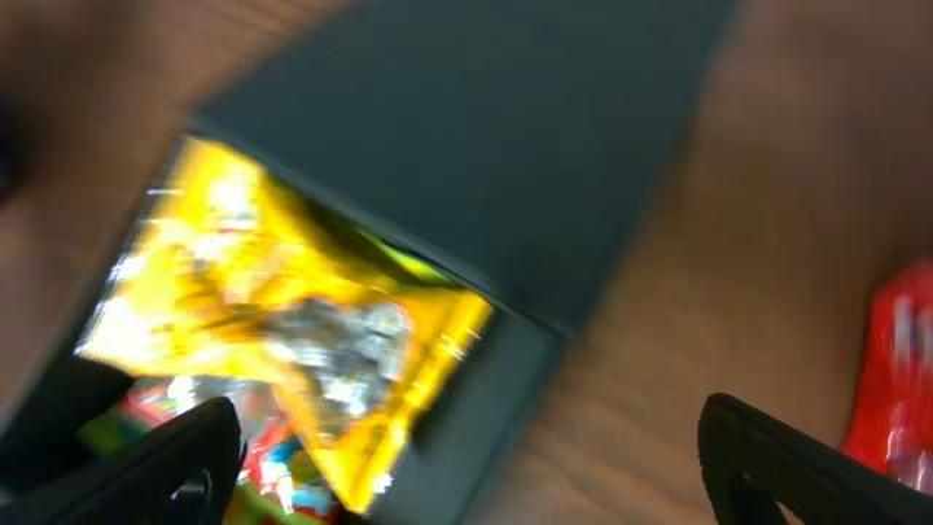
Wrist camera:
Quick one: is the red snack packet at pixel x=889, y=439 leftward of the tool tip?
No
How far should the end effector advance along its axis to be level with the red snack packet at pixel x=889, y=439? No need to be exact.
8 centimetres
